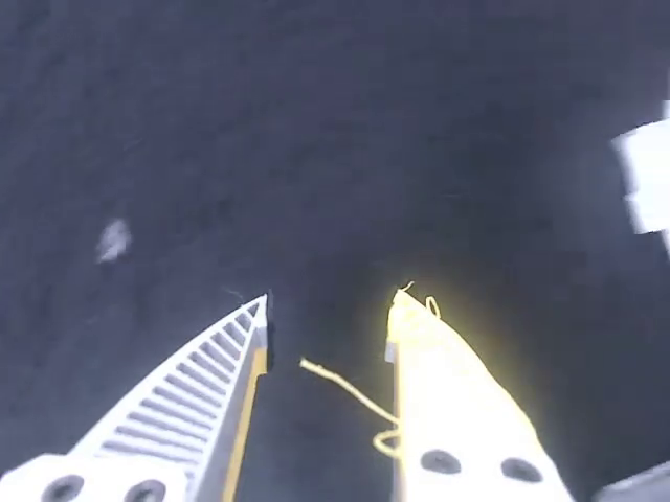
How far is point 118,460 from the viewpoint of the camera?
0.075m

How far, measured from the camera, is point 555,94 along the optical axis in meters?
0.196

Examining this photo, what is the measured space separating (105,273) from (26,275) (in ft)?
0.088

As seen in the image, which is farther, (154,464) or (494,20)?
(494,20)

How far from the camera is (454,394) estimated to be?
9.2 cm

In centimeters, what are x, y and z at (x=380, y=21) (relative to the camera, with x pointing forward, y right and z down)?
(19.0, 2.3, -8.9)

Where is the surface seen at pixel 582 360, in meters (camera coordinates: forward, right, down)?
(0.194, 0.105, 0.047)

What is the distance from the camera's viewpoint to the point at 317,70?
187 millimetres

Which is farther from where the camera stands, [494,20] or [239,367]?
[494,20]

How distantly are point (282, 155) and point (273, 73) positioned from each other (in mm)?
32

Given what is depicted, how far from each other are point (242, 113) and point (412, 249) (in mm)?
85

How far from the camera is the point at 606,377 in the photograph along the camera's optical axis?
0.638 feet

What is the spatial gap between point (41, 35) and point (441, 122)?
15.6 cm

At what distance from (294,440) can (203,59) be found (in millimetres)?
149

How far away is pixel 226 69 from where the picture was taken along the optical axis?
18.3 centimetres

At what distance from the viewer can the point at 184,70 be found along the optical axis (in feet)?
0.596

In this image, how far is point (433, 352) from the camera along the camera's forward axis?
0.106 meters

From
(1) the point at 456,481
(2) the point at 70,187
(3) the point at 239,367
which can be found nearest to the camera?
(1) the point at 456,481

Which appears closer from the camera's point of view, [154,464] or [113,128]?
[154,464]

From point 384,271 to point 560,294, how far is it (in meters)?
0.074

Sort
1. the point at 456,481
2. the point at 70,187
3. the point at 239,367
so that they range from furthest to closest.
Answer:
1. the point at 70,187
2. the point at 239,367
3. the point at 456,481

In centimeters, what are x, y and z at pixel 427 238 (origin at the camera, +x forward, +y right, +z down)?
(18.9, 4.2, -0.2)

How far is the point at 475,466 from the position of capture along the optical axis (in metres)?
0.075
